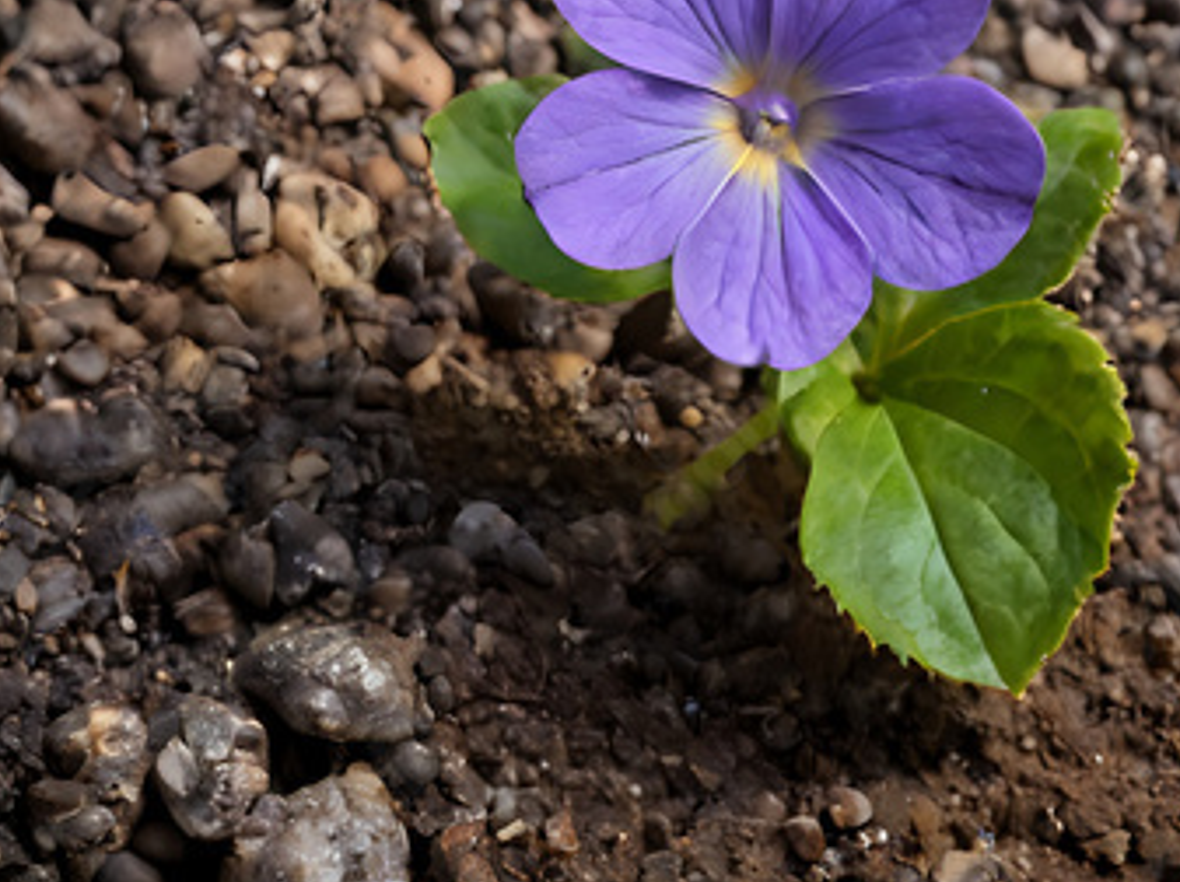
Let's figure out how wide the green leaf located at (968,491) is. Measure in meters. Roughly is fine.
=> ~0.02 meters
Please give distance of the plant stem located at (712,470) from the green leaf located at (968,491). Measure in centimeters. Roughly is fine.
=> ~2 centimeters
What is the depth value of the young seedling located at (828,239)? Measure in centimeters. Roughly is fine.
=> ~16 centimeters
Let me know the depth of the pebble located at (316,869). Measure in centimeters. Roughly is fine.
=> ~16 centimeters
